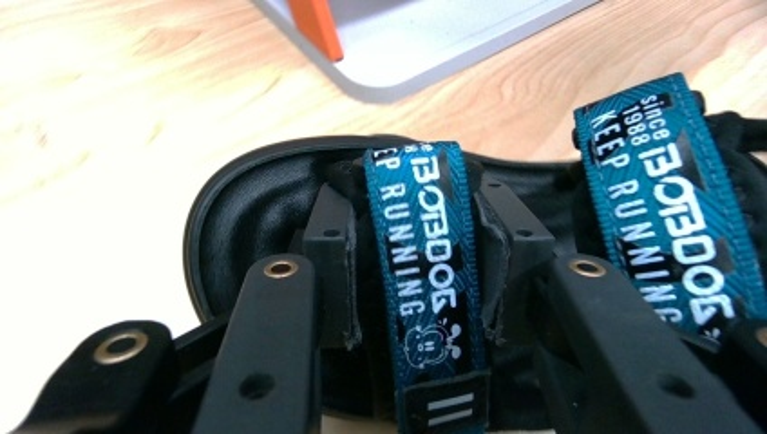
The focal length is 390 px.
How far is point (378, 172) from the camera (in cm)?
9.6
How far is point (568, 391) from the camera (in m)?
0.066
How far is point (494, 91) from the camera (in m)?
0.220
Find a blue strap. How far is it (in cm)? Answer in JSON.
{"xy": [418, 194], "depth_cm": 9.4}
